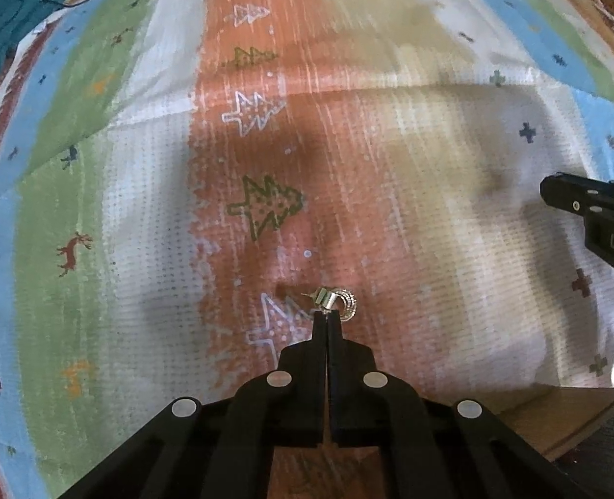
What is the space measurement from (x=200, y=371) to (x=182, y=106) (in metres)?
0.164

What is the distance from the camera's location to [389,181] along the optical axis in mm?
160

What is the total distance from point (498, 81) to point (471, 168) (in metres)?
0.097

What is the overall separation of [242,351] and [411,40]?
0.248 metres

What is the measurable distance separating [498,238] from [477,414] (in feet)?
0.401

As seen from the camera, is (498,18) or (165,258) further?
(498,18)

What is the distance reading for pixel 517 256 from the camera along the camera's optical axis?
145 millimetres

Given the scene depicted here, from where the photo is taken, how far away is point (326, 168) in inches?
6.40

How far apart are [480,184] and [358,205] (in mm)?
79

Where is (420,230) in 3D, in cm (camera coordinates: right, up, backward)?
(6.0, 1.0, -15.3)

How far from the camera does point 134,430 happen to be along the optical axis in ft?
0.401

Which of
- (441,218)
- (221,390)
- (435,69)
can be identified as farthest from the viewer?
(435,69)

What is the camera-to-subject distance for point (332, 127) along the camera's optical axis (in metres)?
0.169

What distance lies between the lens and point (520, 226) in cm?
14.9

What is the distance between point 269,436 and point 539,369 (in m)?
0.161

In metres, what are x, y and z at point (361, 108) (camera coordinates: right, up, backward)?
(0.033, 0.088, -0.172)

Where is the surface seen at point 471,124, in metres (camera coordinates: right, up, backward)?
(0.108, 0.084, -0.167)

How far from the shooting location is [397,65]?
0.591ft

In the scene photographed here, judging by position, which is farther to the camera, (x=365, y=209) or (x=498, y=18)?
(x=498, y=18)

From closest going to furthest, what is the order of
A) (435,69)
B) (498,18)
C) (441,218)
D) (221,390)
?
(221,390) → (441,218) → (435,69) → (498,18)

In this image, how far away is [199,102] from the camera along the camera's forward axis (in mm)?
176

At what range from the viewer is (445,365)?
0.134 meters

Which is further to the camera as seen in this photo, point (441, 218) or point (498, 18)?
point (498, 18)
